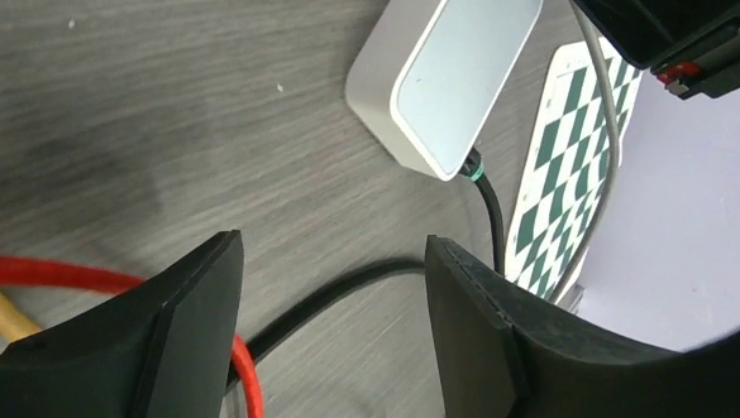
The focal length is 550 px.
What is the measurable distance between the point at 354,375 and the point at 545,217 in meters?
0.27

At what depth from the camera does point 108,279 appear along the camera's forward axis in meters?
0.13

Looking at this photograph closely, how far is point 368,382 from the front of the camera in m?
0.32

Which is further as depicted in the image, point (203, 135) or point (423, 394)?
point (423, 394)

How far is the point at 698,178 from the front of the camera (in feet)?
2.25

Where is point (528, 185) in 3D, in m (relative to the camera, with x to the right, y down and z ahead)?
(0.120, -0.019, 0.424)

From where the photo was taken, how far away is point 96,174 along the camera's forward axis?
0.13 meters

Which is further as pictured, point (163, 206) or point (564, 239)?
point (564, 239)

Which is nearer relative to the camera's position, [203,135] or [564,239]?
[203,135]

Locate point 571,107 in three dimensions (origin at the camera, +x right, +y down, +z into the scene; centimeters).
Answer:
(16.3, -8.3, 44.9)

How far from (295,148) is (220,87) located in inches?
1.67

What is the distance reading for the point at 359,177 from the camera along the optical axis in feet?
0.75

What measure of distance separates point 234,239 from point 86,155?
41 millimetres

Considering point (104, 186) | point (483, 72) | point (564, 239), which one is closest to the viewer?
point (104, 186)

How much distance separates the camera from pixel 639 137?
70.2 cm

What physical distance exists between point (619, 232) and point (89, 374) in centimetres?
80.6

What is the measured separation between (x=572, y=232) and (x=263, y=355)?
492 mm

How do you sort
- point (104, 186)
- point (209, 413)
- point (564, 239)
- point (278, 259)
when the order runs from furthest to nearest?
point (564, 239), point (278, 259), point (104, 186), point (209, 413)

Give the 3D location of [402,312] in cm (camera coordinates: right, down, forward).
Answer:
(1.8, 5.9, 31.8)

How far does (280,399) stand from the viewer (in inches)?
9.57

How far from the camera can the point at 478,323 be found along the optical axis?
92mm

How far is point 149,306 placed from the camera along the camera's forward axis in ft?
0.30

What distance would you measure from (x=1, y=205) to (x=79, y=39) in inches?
1.58
